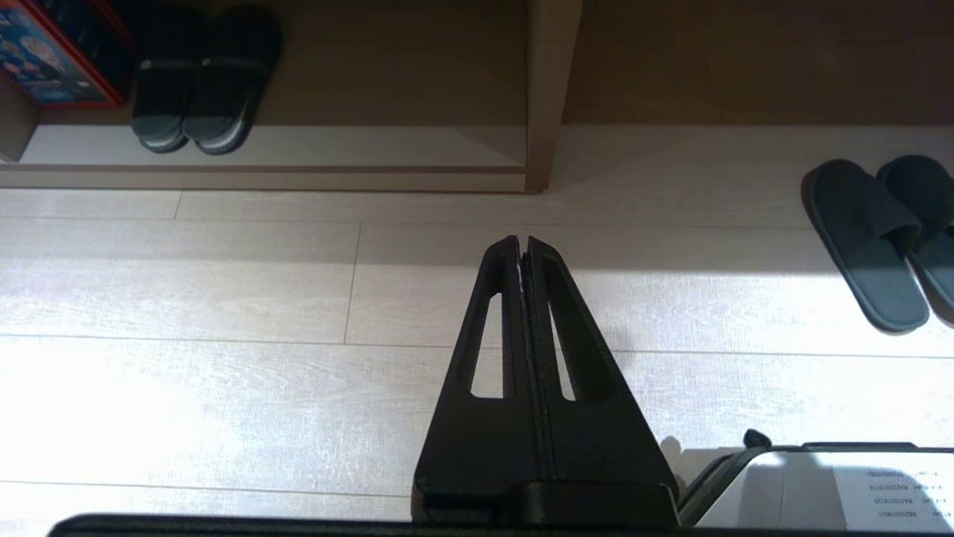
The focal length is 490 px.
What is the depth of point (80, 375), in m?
0.693
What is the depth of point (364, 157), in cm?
72.8
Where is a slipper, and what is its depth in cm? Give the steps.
Location: (866, 226)
Endpoints: (829, 161), (924, 323)
Apparent size = sqrt((924 - 829)^2 + (323 - 161)^2) = 188 px
Actual size: about 26.7 cm
Distance from the camera = focal length * actual size / apparent size = 490 * 26.7 / 188 = 69.6 cm
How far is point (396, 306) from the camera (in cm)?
71.9
